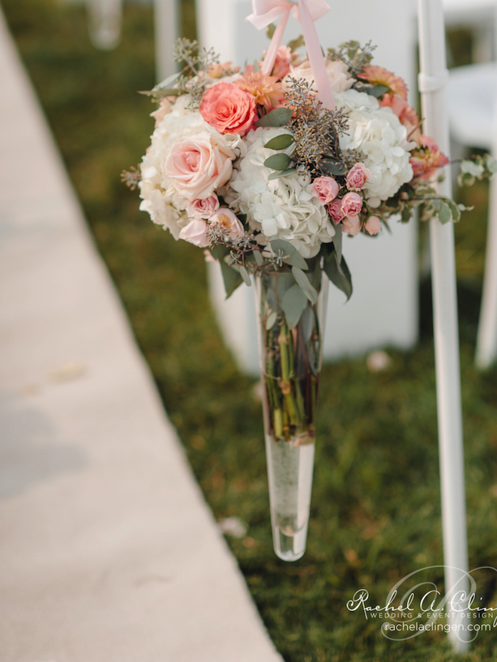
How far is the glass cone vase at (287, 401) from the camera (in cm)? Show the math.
Endpoints: (309, 306), (302, 556)
Real size: about 28.2 cm
Size in the image = sqrt((309 - 302)^2 + (556 - 306)^2) = 250 px
Focal length: about 2140 px
Distance from the camera = focal length * real size / size in the image = 2140 * 28.2 / 250 = 241.4 cm
